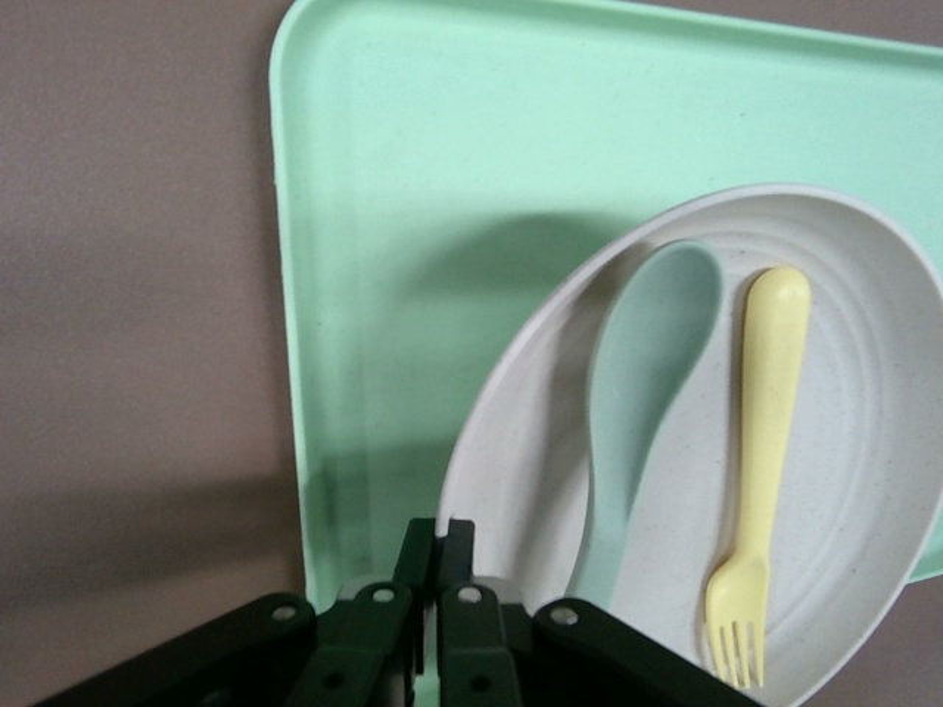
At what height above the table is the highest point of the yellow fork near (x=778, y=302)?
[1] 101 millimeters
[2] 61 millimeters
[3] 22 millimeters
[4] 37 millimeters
[2]
